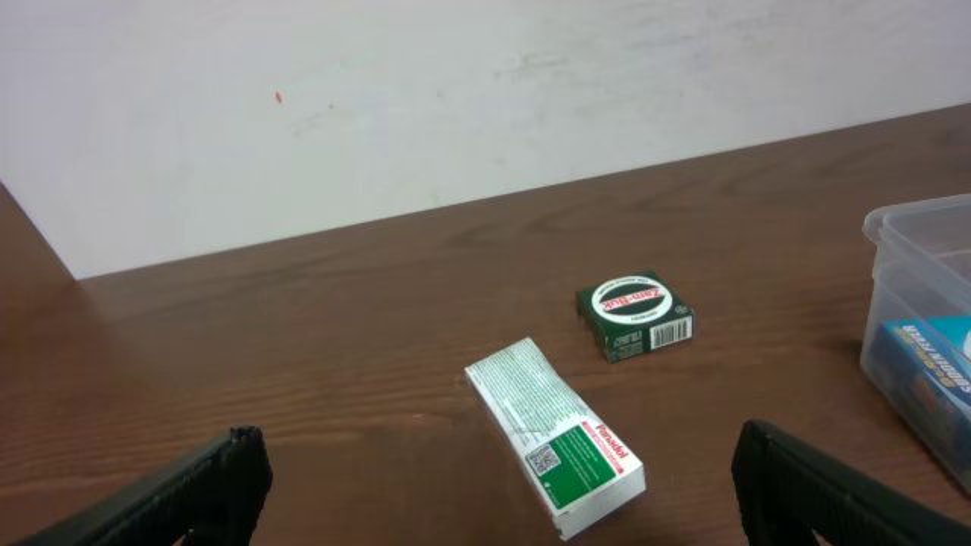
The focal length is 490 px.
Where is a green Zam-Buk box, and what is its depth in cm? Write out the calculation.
Position in the image: (639, 317)
Opposite edges: (590, 328), (680, 300)
Size in the image = √((680 − 590)² + (328 − 300)²) = 94 px
True size ≈ 6.5 cm
Depth = focal length × true size ÷ size in the image = 490 × 6.5 ÷ 94 = 33.9 cm
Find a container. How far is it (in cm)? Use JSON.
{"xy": [915, 361], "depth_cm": 24.6}
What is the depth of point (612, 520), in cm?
24.6
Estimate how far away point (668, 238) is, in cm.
45.7
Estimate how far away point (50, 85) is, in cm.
52.5
